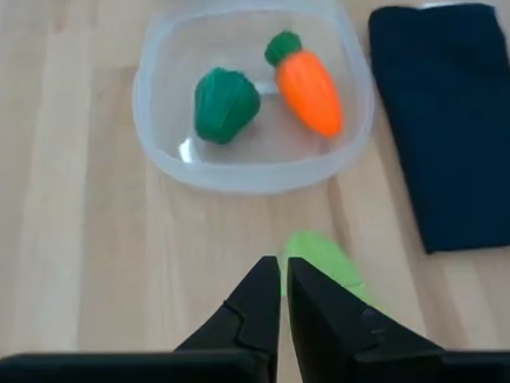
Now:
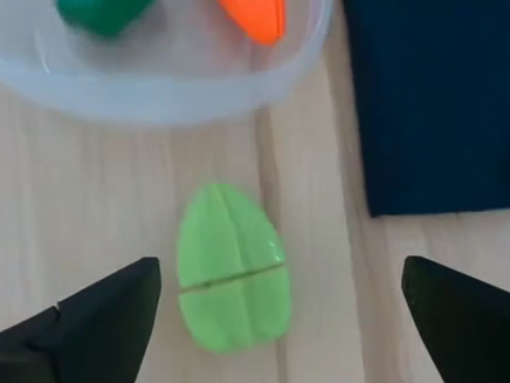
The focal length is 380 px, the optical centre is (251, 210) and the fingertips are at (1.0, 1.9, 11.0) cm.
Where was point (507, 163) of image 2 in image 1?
out of view
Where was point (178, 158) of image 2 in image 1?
[274, 215]
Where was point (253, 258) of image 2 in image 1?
[339, 278]
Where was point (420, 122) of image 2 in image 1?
[455, 178]
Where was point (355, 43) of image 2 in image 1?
[395, 128]
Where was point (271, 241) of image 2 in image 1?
[351, 267]
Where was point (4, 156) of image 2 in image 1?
[157, 217]
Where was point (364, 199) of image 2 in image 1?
[419, 240]
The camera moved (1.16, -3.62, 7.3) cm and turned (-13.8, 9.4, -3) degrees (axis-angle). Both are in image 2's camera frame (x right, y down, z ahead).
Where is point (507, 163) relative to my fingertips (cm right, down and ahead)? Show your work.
Same point in image 1: out of view, so can't triangulate
Estimated depth ≈ 22.1 cm
Right of the camera ≈ 15.1 cm
Down from the camera ≈ -2.8 cm
Offset = (right, down, depth) - fingertips = (15.1, -2.8, 22.1) - (1.0, 1.9, 11.0) = (14.1, -4.7, 11.1) cm
If I closed now, would that point be between the fingertips? no
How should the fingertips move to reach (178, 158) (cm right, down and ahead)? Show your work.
Same point in image 1: (274, 215)
Lens distortion: small
With the camera's turn undone = (274, 215) rotated by (13.8, -9.4, 3) degrees = (213, 121)
Shift in y = 121 - 158 = -37 px
Pixels from centre = 121 - 210 = -89 px
Depth = (focal length × move down - pixels from centre × move ahead) / shift = (380 × (-3.62) - (-89) × 7.3) / (-37) = (-1375.6 - (-649.7)) / (-37) = -725.9 / (-37) = 19.6 cm
Right of the camera = (x - centre x) × depth / focal length = (178 - 251) × 19.6 / 380 = -3.8 cm
Down from the camera = (y - centre y) × depth / focal length = (158 - 210) × 19.6 / 380 = -2.7 cm
Offset = (right, down, depth) - fingertips = (-3.8, -2.7, 19.6) - (1.0, 1.9, 11.0) = (-4.8, -4.6, 8.6) cm
If I closed now, would that point be between the fingertips? no
